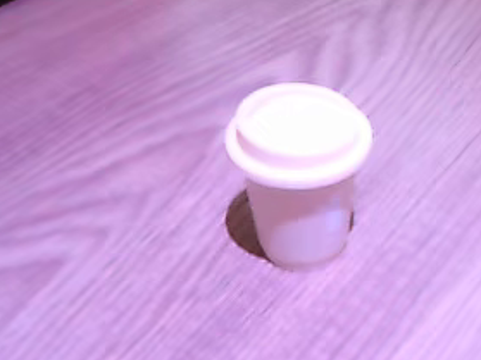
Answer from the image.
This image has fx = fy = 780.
Based on the photo, the length of the cream-white coffee capsule is estimated at 4.8 cm.
Width-wise, the cream-white coffee capsule comes in at 3.1 cm.
The cream-white coffee capsule is at a depth of 18.4 cm.
